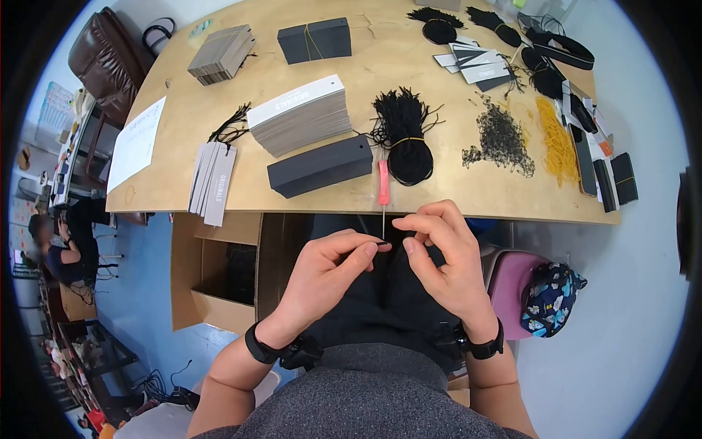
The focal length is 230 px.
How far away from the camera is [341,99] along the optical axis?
24.9cm

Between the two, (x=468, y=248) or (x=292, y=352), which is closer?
(x=468, y=248)

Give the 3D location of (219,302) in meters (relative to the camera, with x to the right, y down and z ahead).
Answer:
(-0.455, 0.266, 0.643)

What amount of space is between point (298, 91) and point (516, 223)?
1090 millimetres

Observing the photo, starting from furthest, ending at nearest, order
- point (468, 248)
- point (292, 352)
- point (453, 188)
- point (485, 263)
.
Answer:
point (485, 263) > point (453, 188) > point (292, 352) > point (468, 248)

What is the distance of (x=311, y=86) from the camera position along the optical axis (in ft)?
0.779

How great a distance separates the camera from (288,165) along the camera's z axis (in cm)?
25.4

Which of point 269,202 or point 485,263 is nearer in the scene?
point 269,202

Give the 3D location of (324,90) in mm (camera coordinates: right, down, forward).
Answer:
(-33, -162, 235)

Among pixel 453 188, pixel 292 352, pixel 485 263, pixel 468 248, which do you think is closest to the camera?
pixel 468 248

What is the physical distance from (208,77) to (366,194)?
42.3cm

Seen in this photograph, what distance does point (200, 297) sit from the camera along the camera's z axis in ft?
2.104

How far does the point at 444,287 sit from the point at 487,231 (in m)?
0.841

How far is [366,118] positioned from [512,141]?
0.261 metres

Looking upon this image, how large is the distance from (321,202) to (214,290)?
0.791 m

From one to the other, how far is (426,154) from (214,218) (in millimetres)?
335

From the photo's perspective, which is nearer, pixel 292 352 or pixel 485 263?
pixel 292 352

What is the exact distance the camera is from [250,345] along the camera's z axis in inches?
8.87

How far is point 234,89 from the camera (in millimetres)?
346

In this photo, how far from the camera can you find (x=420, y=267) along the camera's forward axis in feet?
0.692

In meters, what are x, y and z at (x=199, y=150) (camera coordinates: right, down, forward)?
(-0.273, -0.132, 0.317)

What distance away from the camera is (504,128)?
0.304 metres

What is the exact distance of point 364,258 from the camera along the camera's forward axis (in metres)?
0.225
